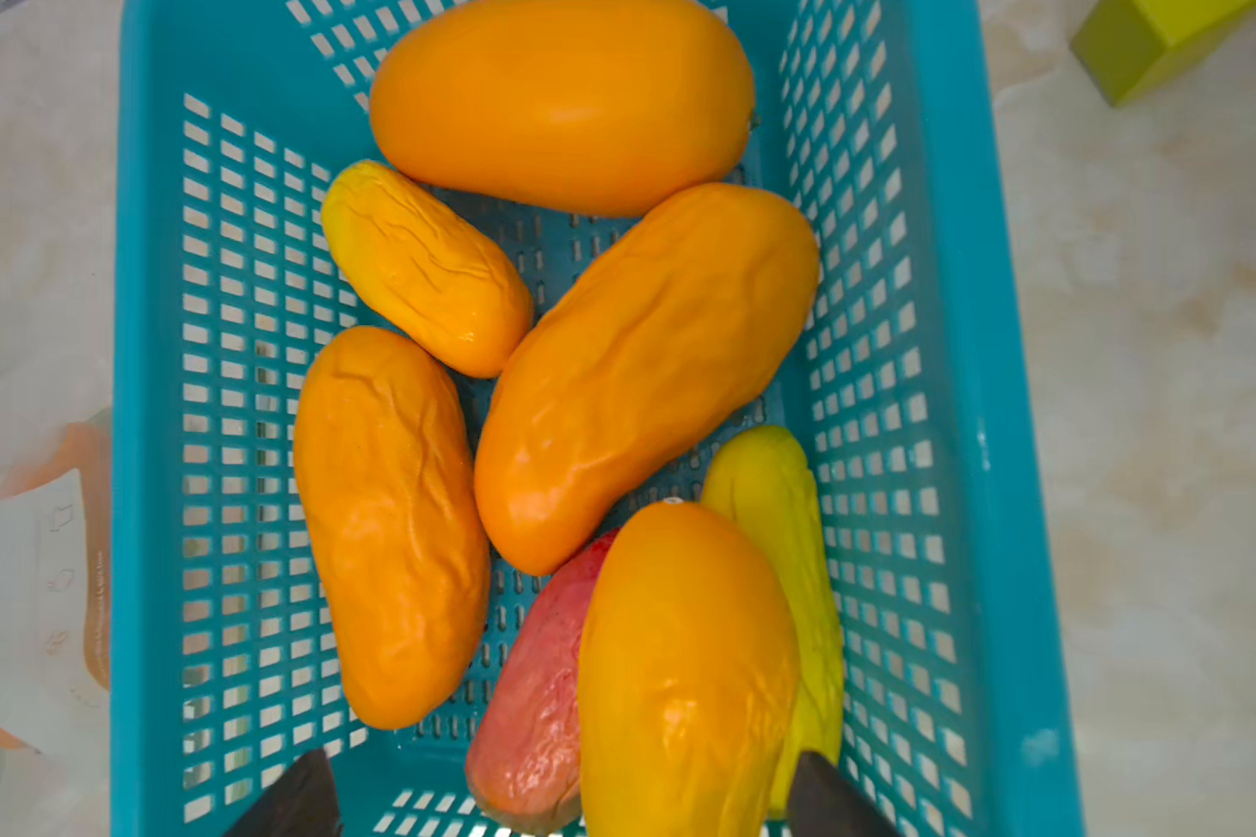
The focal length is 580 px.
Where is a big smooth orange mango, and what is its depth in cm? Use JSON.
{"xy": [380, 451], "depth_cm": 21.2}
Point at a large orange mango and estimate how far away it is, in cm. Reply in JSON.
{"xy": [564, 95], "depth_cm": 18.8}
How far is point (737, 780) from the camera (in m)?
0.14
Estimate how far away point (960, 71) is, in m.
0.13
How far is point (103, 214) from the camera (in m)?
0.36
